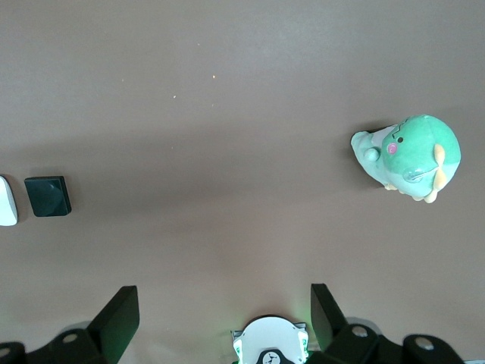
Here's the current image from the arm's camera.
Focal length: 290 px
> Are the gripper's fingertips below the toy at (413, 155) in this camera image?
yes
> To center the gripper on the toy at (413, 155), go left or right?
right
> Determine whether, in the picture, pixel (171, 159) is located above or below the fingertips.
above
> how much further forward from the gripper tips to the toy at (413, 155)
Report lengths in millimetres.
260 millimetres
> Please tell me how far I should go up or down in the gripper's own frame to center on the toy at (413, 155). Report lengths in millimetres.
up by 69 millimetres
